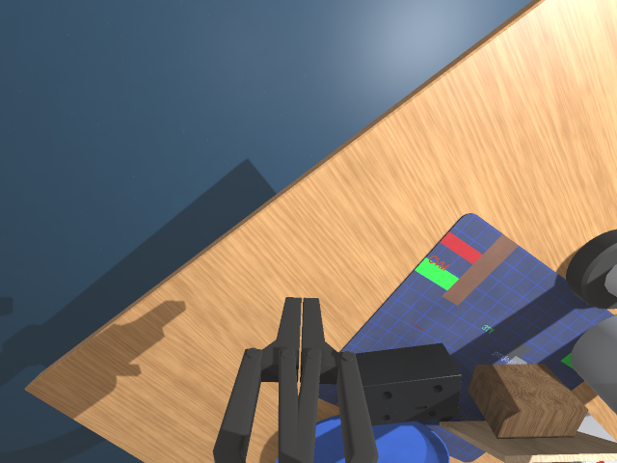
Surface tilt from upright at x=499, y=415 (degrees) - 1 degree
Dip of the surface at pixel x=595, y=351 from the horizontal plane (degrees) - 86 degrees
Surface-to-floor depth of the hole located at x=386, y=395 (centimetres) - 0.8 cm
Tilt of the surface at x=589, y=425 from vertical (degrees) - 0 degrees
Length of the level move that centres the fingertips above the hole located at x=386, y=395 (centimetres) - 21.4 cm
